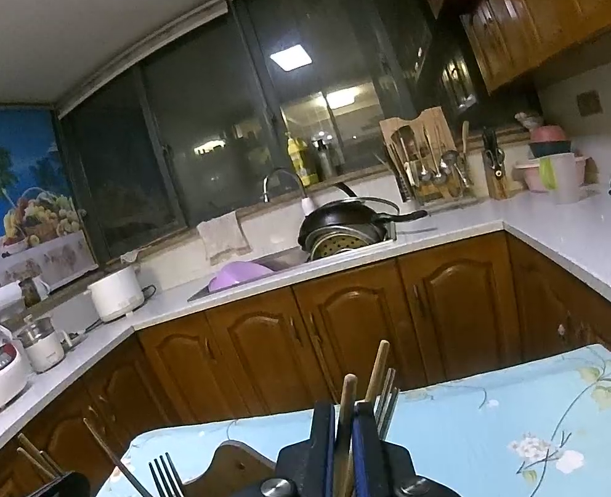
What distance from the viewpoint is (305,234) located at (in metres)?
1.348

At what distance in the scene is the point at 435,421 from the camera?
1.285 feet

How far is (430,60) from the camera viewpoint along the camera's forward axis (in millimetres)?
1616

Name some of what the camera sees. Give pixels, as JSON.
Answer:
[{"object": "wooden chopstick", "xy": [346, 403]}, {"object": "fork", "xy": [167, 483]}]

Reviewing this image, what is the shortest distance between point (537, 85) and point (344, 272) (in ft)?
4.201

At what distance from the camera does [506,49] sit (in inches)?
44.12

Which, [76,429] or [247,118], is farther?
[247,118]

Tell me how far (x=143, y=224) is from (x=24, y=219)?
2.389 feet

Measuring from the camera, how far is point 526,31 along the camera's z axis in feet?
2.981

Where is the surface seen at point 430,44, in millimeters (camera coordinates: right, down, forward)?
(571, -1028, 1601)

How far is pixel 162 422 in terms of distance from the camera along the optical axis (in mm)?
1369

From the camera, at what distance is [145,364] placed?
1.405m

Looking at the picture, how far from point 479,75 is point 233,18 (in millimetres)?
1283

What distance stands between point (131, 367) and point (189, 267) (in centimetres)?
69.2

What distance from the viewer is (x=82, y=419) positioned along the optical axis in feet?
3.314

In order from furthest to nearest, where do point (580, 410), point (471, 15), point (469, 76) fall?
point (469, 76)
point (471, 15)
point (580, 410)

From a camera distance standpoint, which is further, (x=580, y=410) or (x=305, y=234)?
(x=305, y=234)

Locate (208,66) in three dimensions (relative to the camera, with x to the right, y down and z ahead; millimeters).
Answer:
(-533, -1004, 1857)
